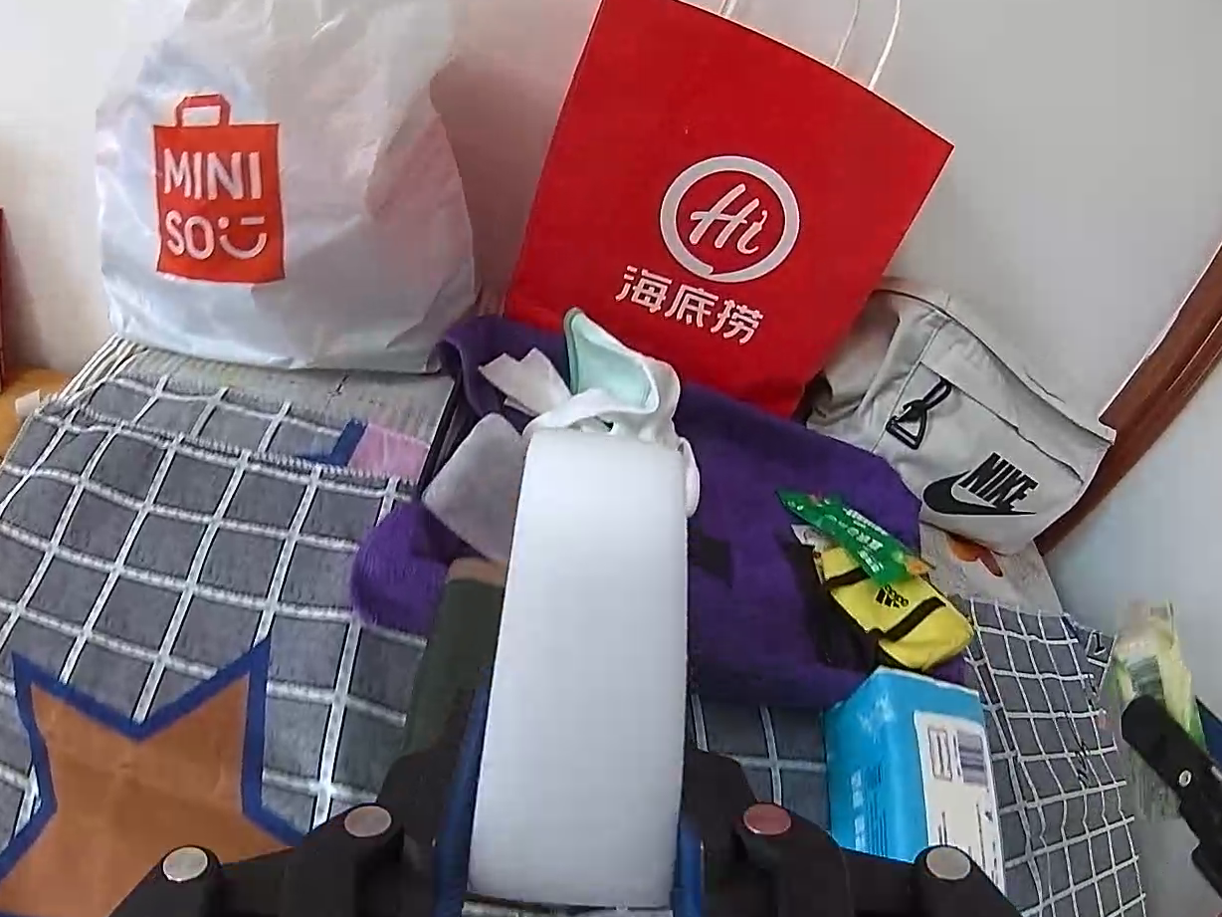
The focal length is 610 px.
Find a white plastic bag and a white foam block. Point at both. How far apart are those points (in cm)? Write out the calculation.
White plastic bag: at (283, 215), depth ≈ 23.8 cm
White foam block: at (581, 769), depth ≈ 8.7 cm
Difference in the image plane ≈ 23.5 cm
Depth difference = 23.8 − 8.7 = 15.1 cm
Straight-line distance = √(difference in the image plane² + depth difference²) = √(23.5² + 15.1²) = 27.9 cm
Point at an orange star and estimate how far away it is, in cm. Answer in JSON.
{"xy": [122, 791], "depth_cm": 18.3}
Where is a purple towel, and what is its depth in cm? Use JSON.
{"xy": [730, 597], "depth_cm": 34.1}
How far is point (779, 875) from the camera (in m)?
0.065
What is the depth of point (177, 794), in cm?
19.2
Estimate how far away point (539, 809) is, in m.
0.084
